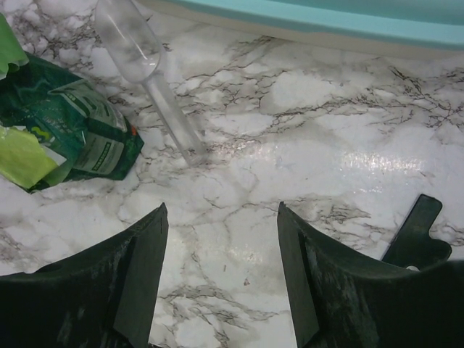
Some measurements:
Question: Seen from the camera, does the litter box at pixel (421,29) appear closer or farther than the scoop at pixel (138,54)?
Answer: closer

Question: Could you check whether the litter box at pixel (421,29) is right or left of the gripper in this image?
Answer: right

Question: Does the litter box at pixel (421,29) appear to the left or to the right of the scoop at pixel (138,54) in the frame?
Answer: right

